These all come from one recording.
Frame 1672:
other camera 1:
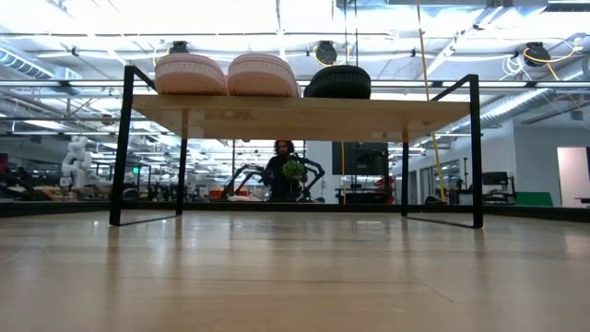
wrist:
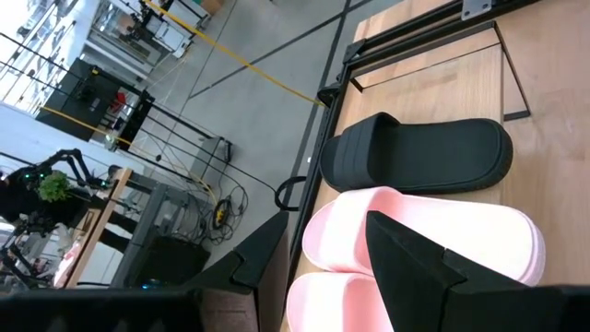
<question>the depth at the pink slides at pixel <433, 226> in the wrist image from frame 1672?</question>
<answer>0.28 meters</answer>
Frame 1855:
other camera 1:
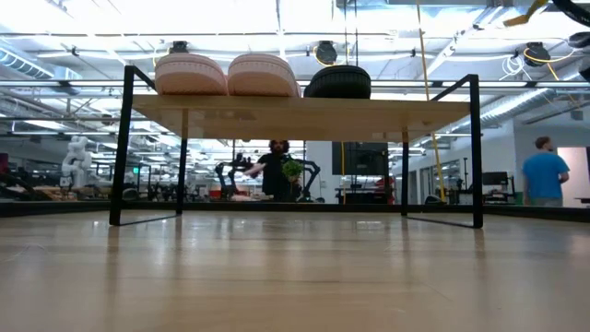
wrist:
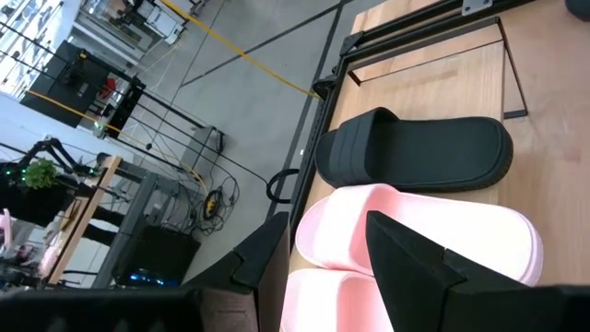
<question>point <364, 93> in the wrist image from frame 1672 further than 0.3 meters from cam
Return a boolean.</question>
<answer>true</answer>
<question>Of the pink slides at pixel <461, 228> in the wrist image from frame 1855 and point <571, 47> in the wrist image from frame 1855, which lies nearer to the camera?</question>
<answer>the pink slides at pixel <461, 228> in the wrist image from frame 1855</answer>
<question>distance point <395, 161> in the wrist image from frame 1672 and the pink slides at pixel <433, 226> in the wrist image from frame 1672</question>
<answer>0.09 meters</answer>
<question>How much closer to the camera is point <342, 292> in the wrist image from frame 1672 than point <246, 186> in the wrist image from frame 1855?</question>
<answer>2.15 meters</answer>
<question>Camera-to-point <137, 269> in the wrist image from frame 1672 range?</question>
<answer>2.25 meters</answer>
